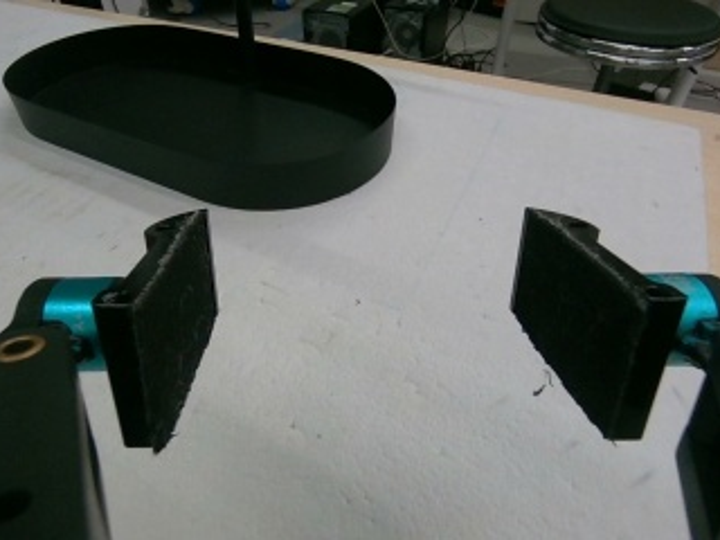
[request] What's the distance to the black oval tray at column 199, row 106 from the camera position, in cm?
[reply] 35.8 cm
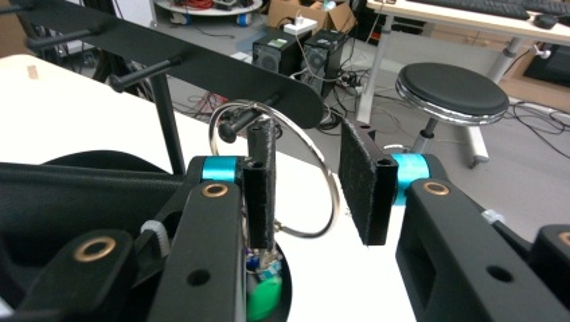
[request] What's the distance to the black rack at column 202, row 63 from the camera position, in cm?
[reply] 16.1 cm
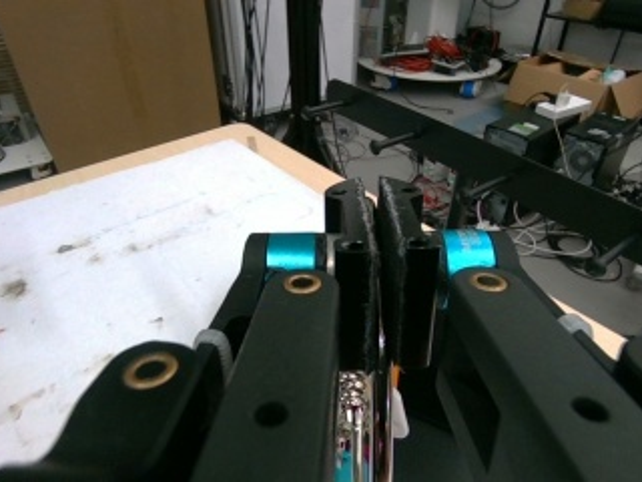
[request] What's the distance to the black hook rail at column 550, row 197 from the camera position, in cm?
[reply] 21.8 cm
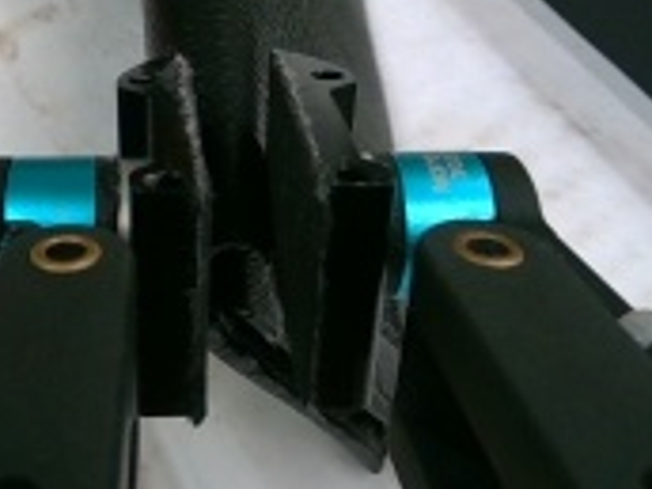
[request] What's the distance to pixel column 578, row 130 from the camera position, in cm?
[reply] 23.2 cm
